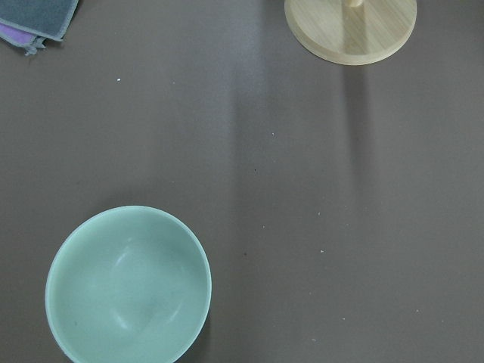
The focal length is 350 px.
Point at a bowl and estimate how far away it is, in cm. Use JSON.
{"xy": [128, 289], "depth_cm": 33.2}
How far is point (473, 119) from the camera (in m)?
0.37
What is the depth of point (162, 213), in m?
0.30
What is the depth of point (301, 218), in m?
0.35
